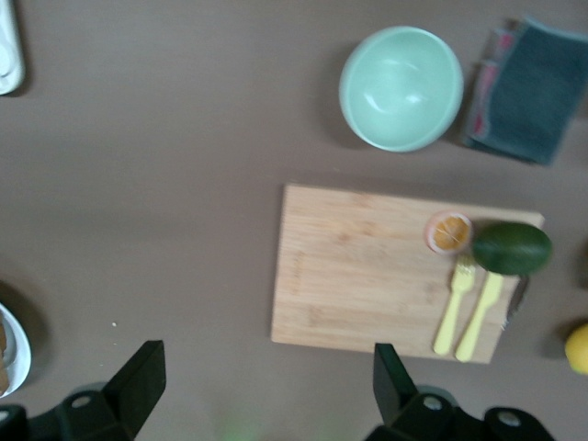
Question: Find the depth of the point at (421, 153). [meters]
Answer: Looks like 0.442m.

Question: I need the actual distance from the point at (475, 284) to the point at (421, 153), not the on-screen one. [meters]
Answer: Looks like 0.197m.

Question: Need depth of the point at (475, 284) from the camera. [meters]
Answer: About 0.484m.

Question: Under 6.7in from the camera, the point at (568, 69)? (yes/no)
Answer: No.

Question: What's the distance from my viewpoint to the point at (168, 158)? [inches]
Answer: I'd estimate 17.8in.

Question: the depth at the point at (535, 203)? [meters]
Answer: It's roughly 0.459m from the lens.

